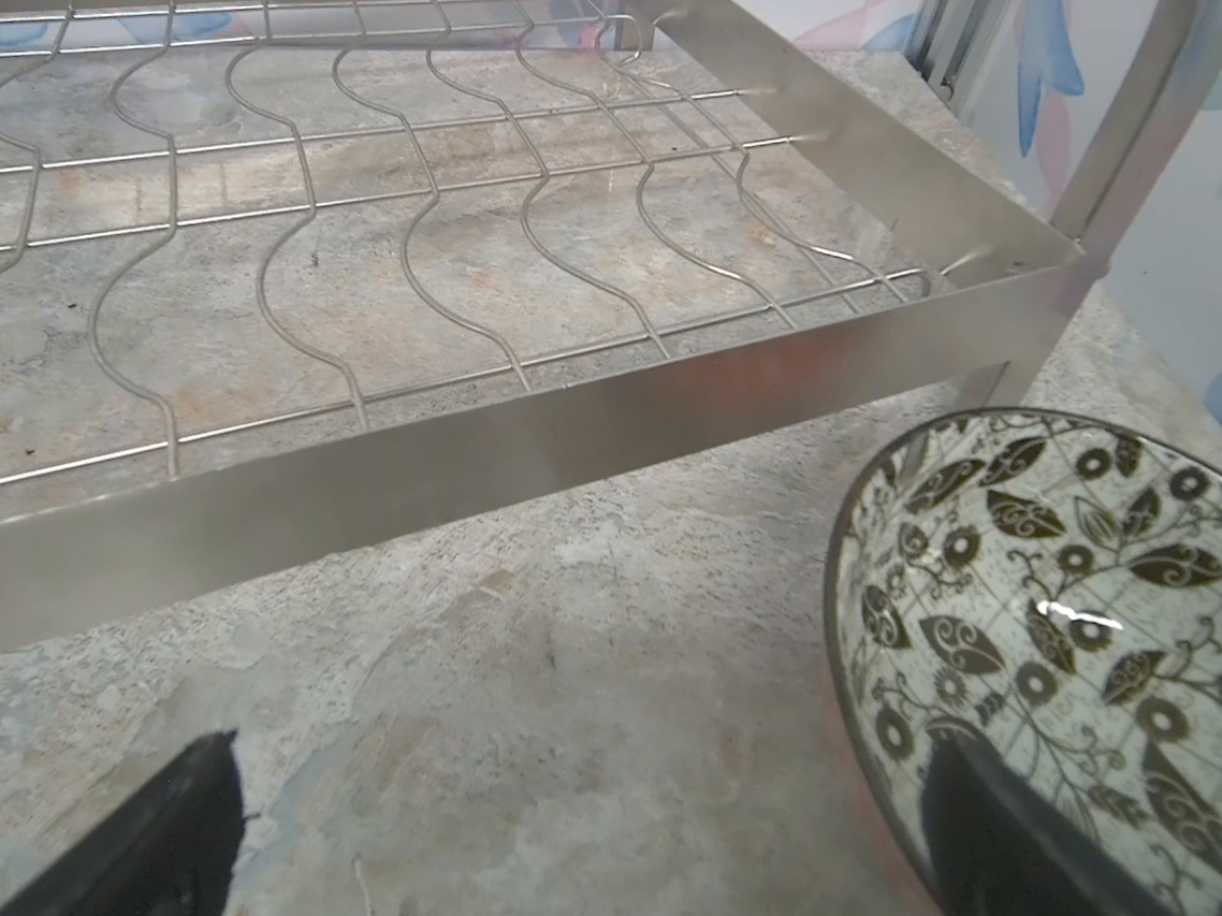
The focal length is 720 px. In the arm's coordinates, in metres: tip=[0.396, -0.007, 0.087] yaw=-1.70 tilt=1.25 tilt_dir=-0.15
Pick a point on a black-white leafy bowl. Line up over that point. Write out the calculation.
Black-white leafy bowl: pixel (1175, 667)
Where the gripper would land: (554, 904)
Error right in the picture ≈ 0.141 m
Error up in the picture ≈ 0.039 m
Picture right, in the arm's axes = (cos(yaw), sin(yaw)) = (cos(-1.70), sin(-1.70)) = (-0.129, -0.992)
Picture up, in the arm's axes = (-sin(yaw), cos(yaw)) = (0.992, -0.129)
Move = error right * picture right + error up * picture up = 0.141 * (-0.129, -0.992) + 0.039 * (0.992, -0.129) = (0.020, -0.145) m
New position = tip + move = (0.396, -0.007) + (0.020, -0.145) = (0.416, -0.152) m
Length of the move = sqrt(0.020^2 + (-0.145)^2) = 0.146 m
Already lined up (within 0.02 m)? 0.146 >= 0.02, so no
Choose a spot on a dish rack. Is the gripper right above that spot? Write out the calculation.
Dish rack: pixel (391, 490)
Where the gripper would land: (554, 904)
Error right in the picture ≈ -0.035 m
Error up in the picture ≈ 0.052 m
Picture right, in the arm's axes = (cos(yaw), sin(yaw)) = (cos(-1.70), sin(-1.70)) = (-0.129, -0.992)
Picture up, in the arm's axes = (-sin(yaw), cos(yaw)) = (0.992, -0.129)
Move = error right * picture right + error up * picture up = -0.035 * (-0.129, -0.992) + 0.052 * (0.992, -0.129) = (0.056, 0.028) m
New position = tip + move = (0.396, -0.007) + (0.056, 0.028) = (0.452, 0.021) m
Length of the move = sqrt(0.056^2 + 0.028^2) = 0.063 m
Lined up (within 0.02 m)? 0.063 >= 0.02, so no
